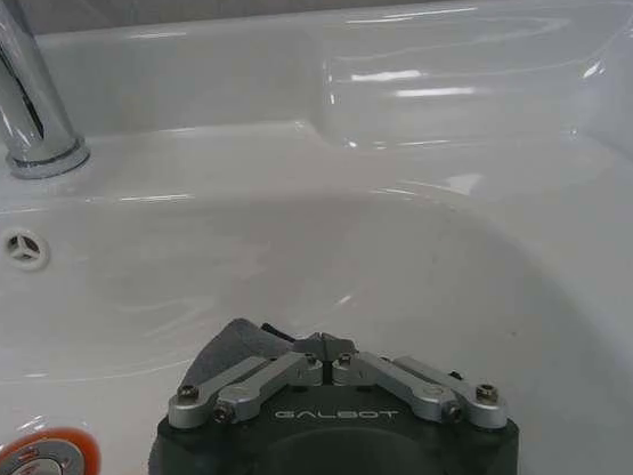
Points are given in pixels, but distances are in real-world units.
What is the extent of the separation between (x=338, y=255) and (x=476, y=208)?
0.254 feet

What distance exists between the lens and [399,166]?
26.6 centimetres

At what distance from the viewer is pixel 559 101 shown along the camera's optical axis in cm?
28.7

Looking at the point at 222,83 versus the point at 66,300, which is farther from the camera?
the point at 222,83

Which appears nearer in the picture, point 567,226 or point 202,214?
point 567,226

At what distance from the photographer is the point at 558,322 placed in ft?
0.56

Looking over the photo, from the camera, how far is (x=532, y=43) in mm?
298

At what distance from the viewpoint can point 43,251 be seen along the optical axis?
0.26m

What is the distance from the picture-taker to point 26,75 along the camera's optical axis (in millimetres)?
250

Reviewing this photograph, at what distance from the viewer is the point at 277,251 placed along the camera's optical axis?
25.8 cm

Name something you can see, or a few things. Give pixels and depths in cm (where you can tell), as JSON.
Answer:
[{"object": "grey fabric", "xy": [225, 349]}, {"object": "chrome tap", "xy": [8, 81], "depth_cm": 24.9}]

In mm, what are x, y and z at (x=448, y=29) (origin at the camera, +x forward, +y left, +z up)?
(299, -87, 138)

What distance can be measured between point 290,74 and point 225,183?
0.10m

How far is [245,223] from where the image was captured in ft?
0.83

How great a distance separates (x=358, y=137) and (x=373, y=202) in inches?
2.43

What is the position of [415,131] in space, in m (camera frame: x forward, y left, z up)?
(0.286, -0.063, 0.067)

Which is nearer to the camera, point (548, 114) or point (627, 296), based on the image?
point (627, 296)

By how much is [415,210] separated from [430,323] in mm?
59
